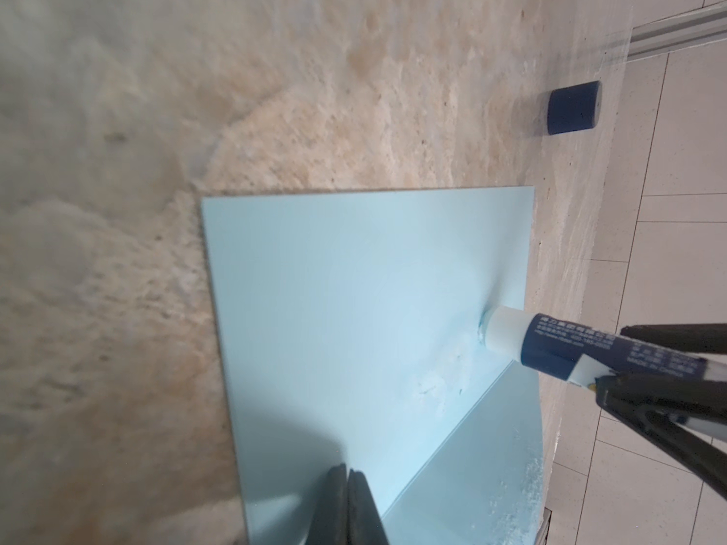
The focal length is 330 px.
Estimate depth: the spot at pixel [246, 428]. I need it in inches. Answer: Somewhere near 2.7in.
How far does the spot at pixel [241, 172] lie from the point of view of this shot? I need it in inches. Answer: Estimated at 2.5in.
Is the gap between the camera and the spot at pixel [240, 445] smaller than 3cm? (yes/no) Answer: No
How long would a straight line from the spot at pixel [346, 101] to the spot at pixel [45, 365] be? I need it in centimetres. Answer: About 7.7cm apart.
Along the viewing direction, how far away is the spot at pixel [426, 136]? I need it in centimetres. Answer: That's 11.5cm.
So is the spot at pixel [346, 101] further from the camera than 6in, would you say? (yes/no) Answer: No
